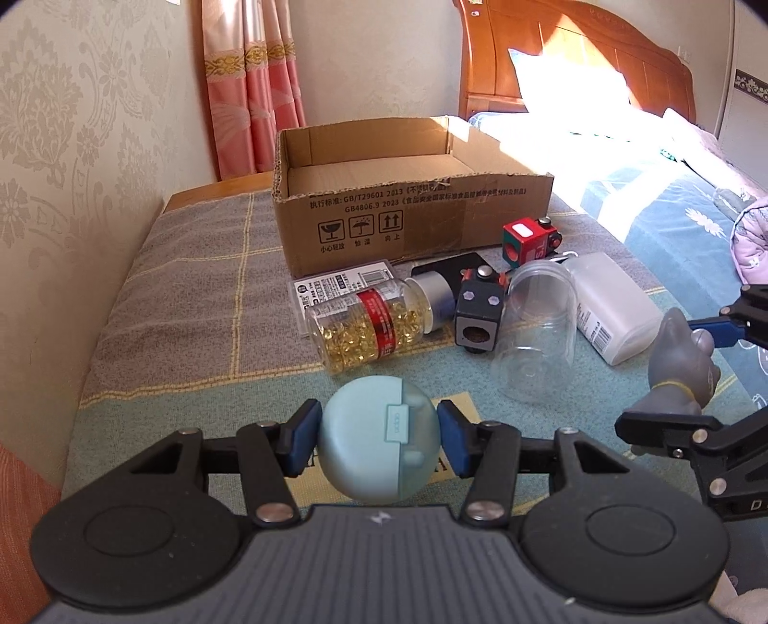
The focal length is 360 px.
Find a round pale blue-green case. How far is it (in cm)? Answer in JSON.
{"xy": [379, 427], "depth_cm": 12.4}
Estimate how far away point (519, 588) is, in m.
0.040
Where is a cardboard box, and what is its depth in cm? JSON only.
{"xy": [396, 189], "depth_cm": 26.1}
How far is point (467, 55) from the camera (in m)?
1.081
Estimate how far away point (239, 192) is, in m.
0.443
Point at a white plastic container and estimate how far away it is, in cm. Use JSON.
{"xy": [617, 317], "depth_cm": 21.3}
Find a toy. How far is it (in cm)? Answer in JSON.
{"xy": [529, 239], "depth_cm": 26.3}
